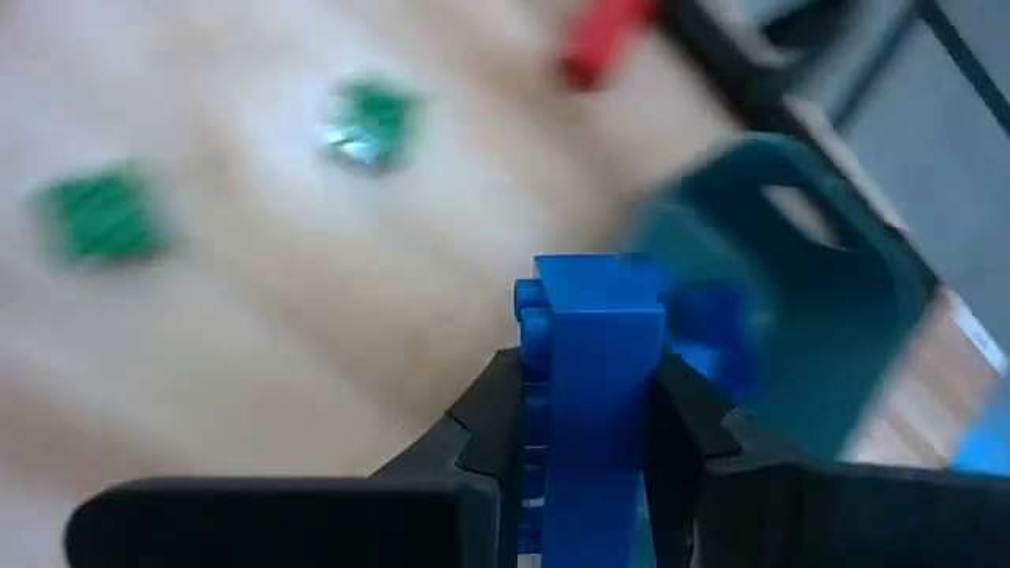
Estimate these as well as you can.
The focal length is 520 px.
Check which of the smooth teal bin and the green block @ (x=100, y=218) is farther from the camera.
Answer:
the smooth teal bin
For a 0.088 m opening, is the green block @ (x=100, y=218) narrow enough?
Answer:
yes
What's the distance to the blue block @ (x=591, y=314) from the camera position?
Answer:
about 0.086 m
